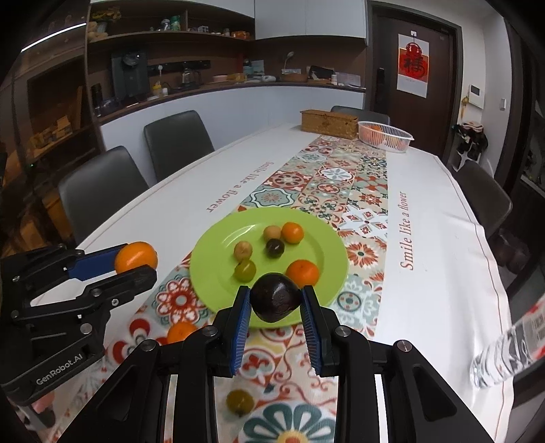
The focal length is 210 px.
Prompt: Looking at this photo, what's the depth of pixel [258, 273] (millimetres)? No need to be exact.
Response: 281 millimetres

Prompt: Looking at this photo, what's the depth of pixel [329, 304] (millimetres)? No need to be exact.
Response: 225 millimetres

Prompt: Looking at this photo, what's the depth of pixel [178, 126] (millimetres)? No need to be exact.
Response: 930 millimetres

